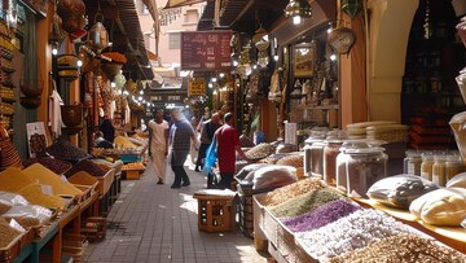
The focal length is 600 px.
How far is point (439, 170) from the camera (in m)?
4.57
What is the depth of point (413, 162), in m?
5.11
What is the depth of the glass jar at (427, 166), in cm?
478.1
